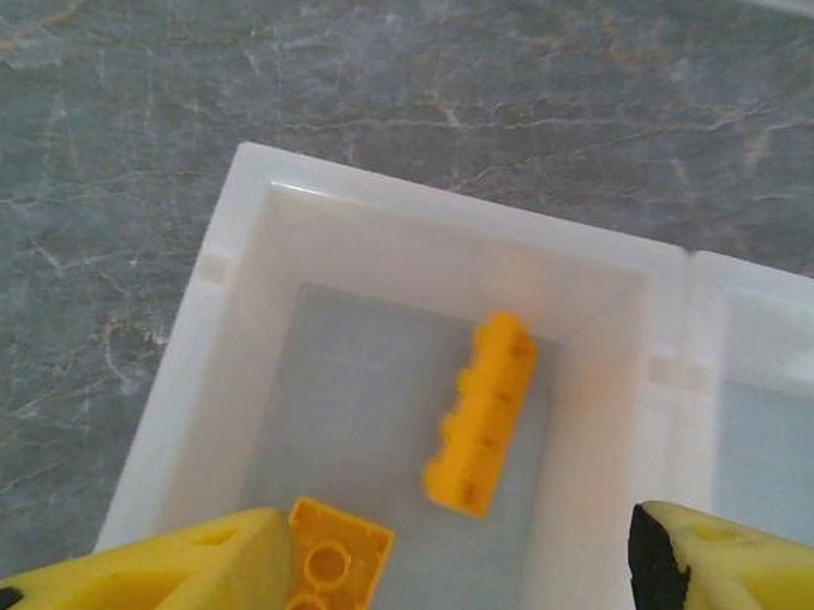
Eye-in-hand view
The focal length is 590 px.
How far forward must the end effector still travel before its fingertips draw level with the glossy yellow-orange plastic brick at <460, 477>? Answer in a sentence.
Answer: Projected onto the approach axis, the distance from the fingertips to the glossy yellow-orange plastic brick at <460, 477> comes to 2.8 inches.
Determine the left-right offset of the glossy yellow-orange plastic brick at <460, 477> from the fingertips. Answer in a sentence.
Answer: In the left-right direction, the glossy yellow-orange plastic brick at <460, 477> is displaced from the claw by 0.1 inches right.
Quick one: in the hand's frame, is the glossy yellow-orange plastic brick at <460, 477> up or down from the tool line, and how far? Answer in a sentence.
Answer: The up/down offset of the glossy yellow-orange plastic brick at <460, 477> from the tool axis, in the end effector's frame, is 2.0 inches down.
